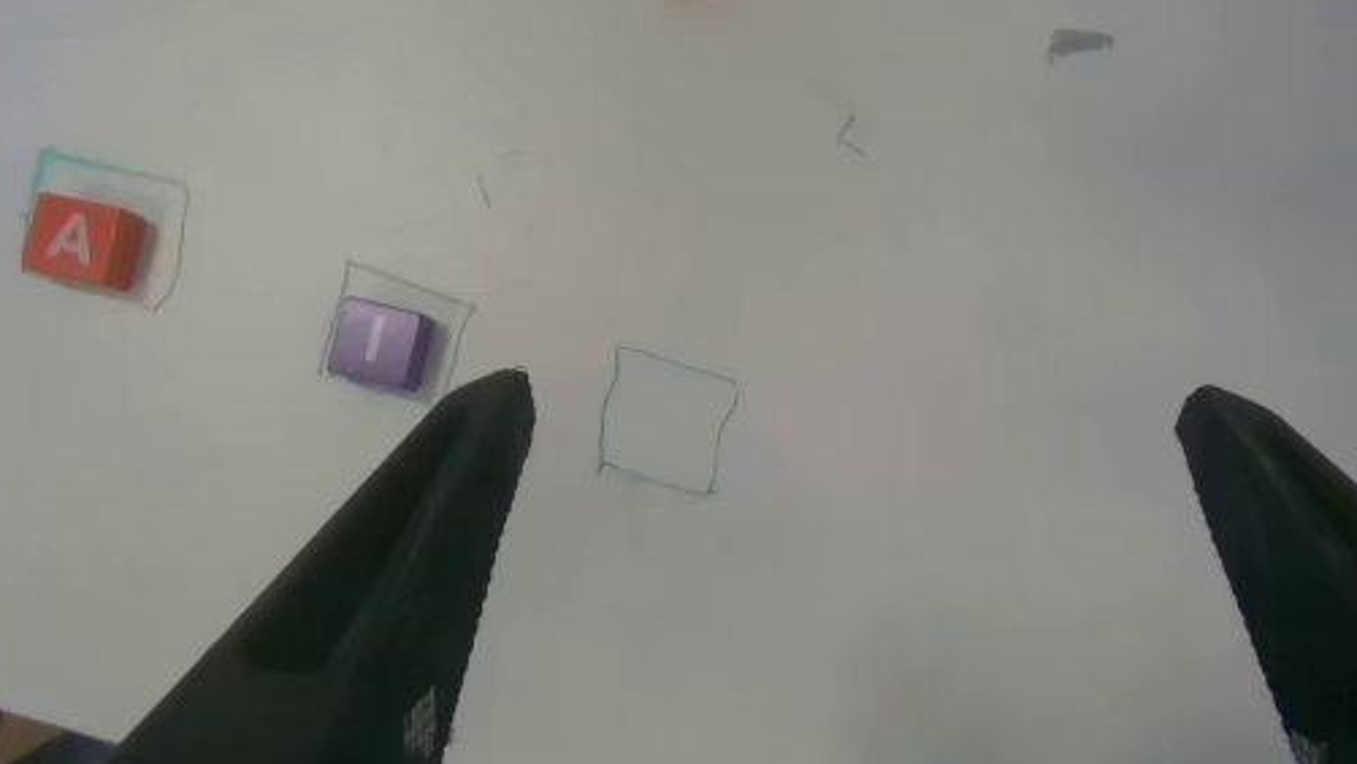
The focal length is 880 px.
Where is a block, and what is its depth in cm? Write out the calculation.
Location: (85, 234)
Opposite edges: (76, 281), (93, 202)
Apparent size = √((93 - 76)² + (281 - 202)²) = 81 px
Real size ≈ 3.0 cm
Distance from the camera = focal length · real size / apparent size = 880 · 3.0 / 81 = 32.6 cm
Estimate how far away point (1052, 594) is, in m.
0.356
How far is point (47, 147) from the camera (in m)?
0.336
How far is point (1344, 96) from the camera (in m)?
0.373
